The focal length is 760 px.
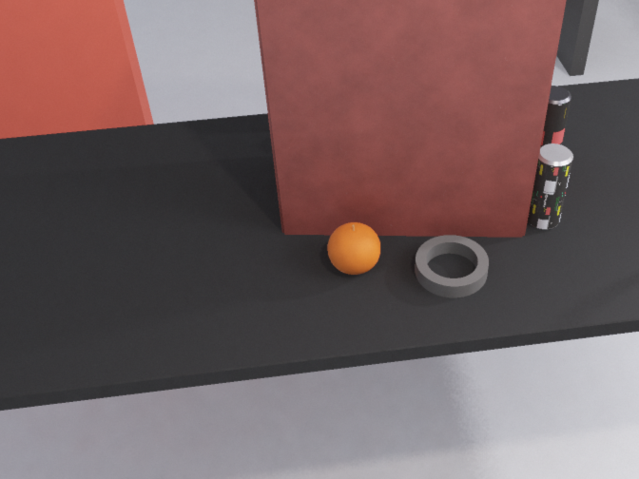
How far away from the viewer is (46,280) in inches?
46.05

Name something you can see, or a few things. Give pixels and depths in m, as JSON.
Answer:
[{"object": "can", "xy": [550, 185], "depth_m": 1.124}]

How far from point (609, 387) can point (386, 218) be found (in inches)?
45.61

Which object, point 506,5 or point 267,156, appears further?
point 267,156

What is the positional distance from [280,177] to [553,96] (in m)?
0.466

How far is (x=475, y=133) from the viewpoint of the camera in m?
1.053

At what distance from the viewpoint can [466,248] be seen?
1.142 metres

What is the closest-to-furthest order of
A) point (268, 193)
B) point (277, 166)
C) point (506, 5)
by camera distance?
point (506, 5)
point (277, 166)
point (268, 193)

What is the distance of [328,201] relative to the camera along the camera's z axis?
116.0 centimetres

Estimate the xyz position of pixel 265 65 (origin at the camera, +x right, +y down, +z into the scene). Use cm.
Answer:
(-7.0, -22.9, 100.7)

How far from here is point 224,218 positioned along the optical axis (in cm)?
125.1

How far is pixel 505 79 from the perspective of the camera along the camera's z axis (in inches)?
39.02

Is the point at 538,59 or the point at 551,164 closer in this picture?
the point at 538,59

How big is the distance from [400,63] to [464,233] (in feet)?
1.042

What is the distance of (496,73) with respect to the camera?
3.236 feet

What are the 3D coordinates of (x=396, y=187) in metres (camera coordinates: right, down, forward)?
(0.115, -0.077, 1.131)

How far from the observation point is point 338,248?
1.100 meters

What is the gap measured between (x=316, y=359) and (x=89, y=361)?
30.6 cm
